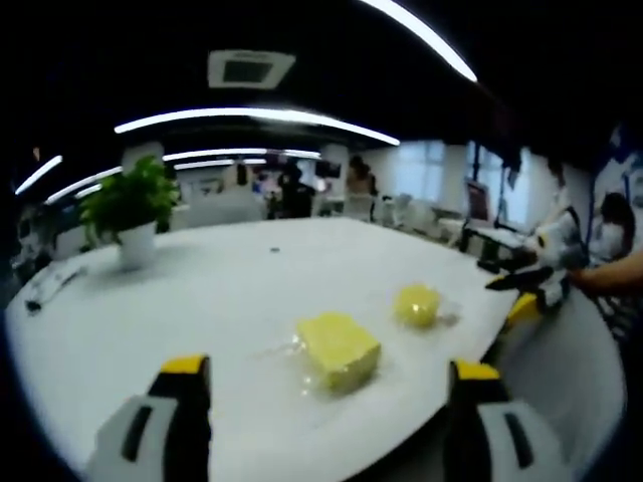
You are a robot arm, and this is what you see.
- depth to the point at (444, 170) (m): 4.00
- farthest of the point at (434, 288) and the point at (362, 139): point at (362, 139)
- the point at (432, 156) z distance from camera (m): 4.16
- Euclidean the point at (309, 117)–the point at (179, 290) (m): 4.56
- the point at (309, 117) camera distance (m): 3.70
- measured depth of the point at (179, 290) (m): 0.35
